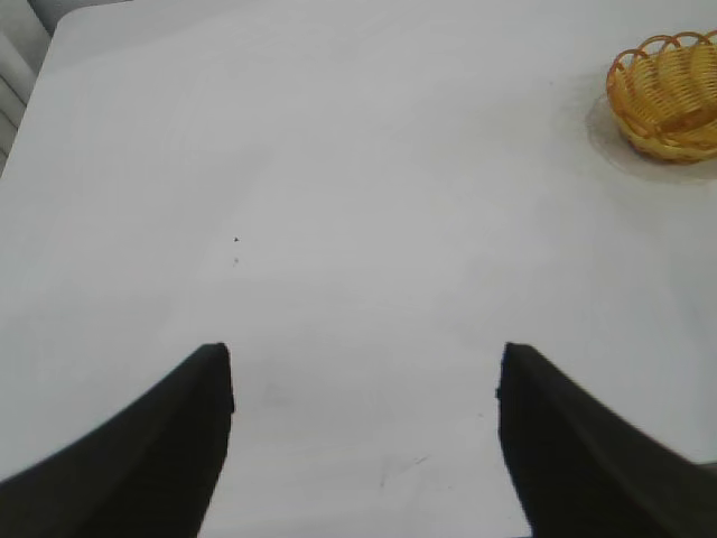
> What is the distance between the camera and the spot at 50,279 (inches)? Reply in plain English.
Close to 18.0 inches.
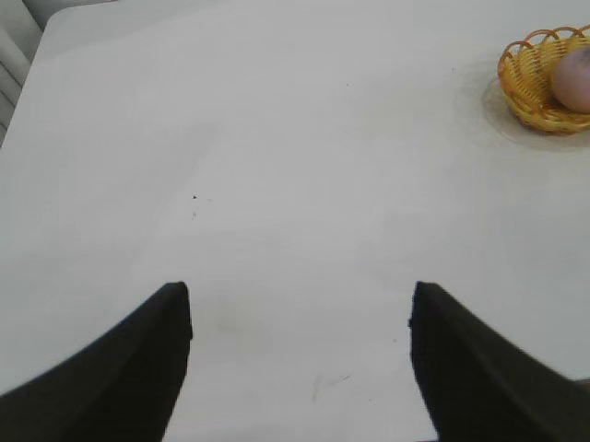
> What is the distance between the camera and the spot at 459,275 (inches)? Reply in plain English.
Close to 16.0 inches.
